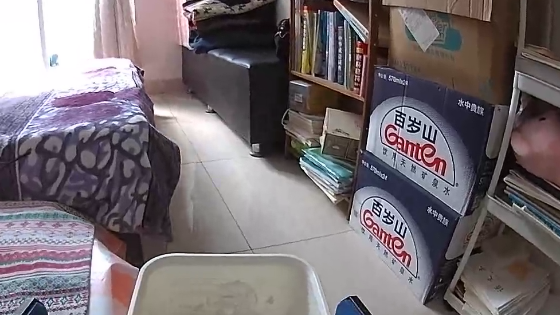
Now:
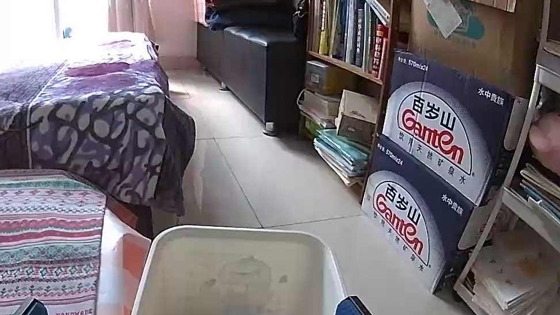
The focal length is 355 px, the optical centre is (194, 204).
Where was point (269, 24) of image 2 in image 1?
[251, 45]
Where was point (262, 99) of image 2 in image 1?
[247, 121]
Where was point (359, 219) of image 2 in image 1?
[347, 235]
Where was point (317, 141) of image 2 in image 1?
[303, 160]
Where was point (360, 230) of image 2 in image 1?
[348, 246]
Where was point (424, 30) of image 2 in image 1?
[403, 44]
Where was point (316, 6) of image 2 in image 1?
[296, 25]
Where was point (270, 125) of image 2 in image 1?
[256, 146]
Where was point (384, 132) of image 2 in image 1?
[368, 148]
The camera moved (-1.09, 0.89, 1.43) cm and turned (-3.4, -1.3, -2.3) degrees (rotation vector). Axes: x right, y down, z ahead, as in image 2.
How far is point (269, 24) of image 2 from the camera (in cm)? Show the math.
Same point in image 1: (251, 45)
Lens distortion: too large to triangulate
Depth by eye ≈ 169.1 cm
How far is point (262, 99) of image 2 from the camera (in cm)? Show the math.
Same point in image 1: (247, 121)
Lens distortion: small
Corrected for the turn = (247, 121) rotated by (3.4, 1.3, 2.3) degrees = (260, 101)
Shift in x = 260 - 262 = -2 px, too small to triangulate
Depth by eye ≈ 131.9 cm
